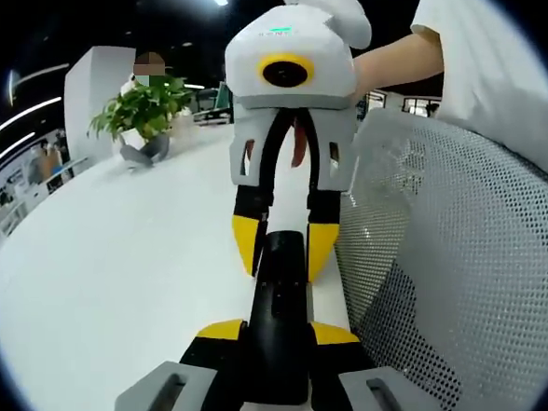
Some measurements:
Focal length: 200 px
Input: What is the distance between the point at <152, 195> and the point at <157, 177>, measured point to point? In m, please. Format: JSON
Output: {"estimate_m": 0.108}
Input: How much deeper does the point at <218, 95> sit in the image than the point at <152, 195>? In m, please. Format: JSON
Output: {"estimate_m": 1.155}
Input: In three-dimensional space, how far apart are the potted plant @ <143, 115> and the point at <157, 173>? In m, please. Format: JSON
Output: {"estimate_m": 0.242}
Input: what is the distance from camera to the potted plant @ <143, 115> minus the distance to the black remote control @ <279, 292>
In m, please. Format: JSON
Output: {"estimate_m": 0.353}
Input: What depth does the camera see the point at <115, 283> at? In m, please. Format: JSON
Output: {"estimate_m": 0.142}
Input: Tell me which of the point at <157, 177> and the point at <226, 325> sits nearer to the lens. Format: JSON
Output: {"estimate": "point at <226, 325>"}
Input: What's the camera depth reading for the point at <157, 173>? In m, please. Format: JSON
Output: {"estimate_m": 0.433}
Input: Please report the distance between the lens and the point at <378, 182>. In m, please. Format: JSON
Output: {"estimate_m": 0.192}
